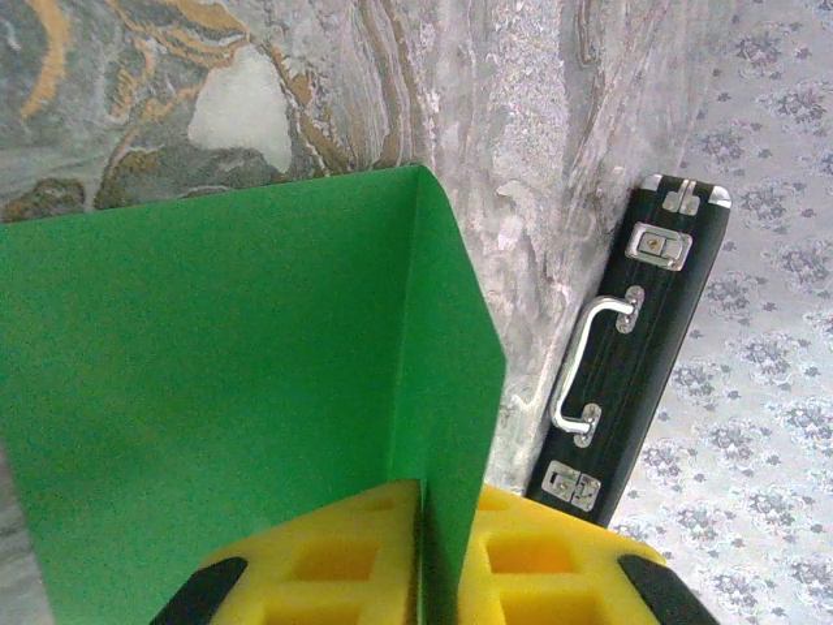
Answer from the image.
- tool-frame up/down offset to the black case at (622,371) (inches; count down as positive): 5.2
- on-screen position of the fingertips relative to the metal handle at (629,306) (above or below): below
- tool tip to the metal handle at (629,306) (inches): 12.3
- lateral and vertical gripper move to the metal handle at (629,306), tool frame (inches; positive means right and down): 5.7, 3.2
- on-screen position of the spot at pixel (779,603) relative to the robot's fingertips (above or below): below
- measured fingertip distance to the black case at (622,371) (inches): 12.8
